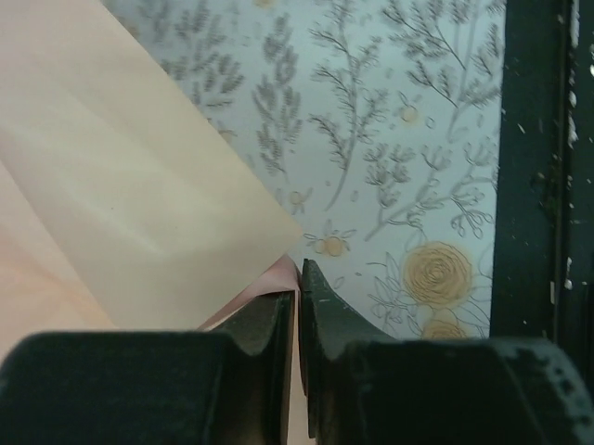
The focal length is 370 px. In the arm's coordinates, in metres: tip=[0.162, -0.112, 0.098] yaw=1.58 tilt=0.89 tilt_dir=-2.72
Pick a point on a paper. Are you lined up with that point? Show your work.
Paper: at (165, 226)
Going straight down, the gripper lands at: (362, 245)
Gap right in the image ~ -0.044 m
Gap up in the image ~ 0.019 m
Image right, in the arm's axes = (cos(yaw), sin(yaw)) = (cos(1.58), sin(1.58)) = (-0.009, 1.000)
Image up, in the arm's axes = (-sin(yaw), cos(yaw)) = (-1.000, -0.009)
Move = gap right * image right + gap up * image up = -0.044 * (-0.009, 1.000) + 0.019 * (-1.000, -0.009) = (-0.019, -0.044) m
Goal = tip + move = (0.162, -0.112) + (-0.019, -0.044) = (0.143, -0.156) m
Distance to move = sqrt((-0.019)**2 + (-0.044)**2) = 0.048 m
Lined up (within 0.02 m)? 0.048 >= 0.02, so no
